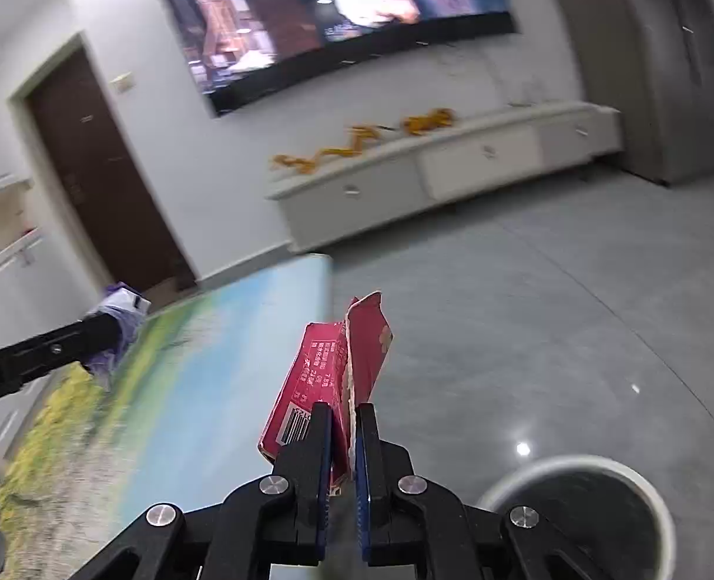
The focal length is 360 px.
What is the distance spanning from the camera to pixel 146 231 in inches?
90.14

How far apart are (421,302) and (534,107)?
4.108ft

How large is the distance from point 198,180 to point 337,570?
1.72 m

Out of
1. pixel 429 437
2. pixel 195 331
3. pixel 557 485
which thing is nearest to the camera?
pixel 557 485

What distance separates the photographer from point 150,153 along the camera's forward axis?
1531mm

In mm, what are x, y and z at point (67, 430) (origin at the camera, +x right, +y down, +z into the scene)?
(-417, 193, 370)

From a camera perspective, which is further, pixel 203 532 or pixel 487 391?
pixel 487 391

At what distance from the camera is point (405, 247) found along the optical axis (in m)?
1.55

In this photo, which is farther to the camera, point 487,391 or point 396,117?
point 396,117

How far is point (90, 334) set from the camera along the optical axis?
0.14m

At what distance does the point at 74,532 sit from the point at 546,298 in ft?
3.78

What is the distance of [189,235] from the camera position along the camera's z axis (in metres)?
1.77

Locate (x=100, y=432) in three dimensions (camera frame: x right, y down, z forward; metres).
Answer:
(-0.317, 0.170, 0.340)

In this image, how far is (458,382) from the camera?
0.83 metres

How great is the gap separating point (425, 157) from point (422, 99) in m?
0.39

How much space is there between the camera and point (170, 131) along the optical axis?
1.50 m

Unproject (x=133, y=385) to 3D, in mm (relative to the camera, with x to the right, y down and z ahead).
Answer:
(-301, 123, 409)

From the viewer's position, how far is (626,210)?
1.24 meters

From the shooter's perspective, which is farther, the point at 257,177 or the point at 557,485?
the point at 257,177

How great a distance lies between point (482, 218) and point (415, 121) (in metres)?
0.53

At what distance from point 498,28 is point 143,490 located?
2.07 m

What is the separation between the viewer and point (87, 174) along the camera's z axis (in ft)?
6.64

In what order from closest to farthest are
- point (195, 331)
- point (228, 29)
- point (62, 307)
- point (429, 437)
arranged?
point (195, 331) < point (429, 437) < point (228, 29) < point (62, 307)
